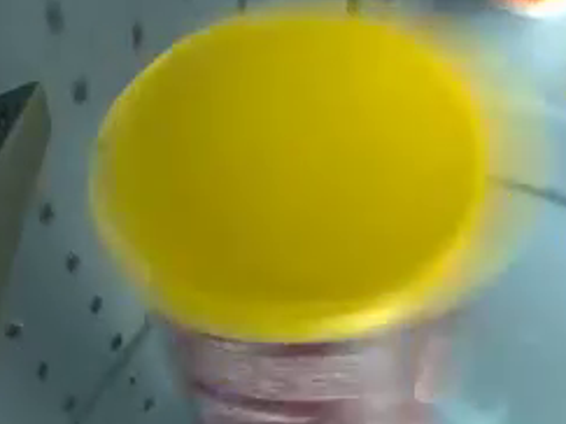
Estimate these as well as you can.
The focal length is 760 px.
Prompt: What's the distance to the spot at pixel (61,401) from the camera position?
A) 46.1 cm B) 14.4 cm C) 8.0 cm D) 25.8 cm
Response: D) 25.8 cm

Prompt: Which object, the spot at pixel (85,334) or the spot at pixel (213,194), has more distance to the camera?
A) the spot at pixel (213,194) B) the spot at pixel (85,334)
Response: B) the spot at pixel (85,334)

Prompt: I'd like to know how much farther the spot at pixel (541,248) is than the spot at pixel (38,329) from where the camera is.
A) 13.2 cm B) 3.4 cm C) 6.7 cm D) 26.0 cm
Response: A) 13.2 cm

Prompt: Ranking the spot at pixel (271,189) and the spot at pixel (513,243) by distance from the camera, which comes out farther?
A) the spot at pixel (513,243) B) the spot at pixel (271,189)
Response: A) the spot at pixel (513,243)

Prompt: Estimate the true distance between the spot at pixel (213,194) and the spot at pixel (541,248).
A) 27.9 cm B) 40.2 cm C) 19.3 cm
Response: A) 27.9 cm

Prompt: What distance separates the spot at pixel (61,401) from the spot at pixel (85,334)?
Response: 2.3 cm

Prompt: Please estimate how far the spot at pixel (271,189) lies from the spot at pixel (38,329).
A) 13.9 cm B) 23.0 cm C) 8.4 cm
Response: A) 13.9 cm

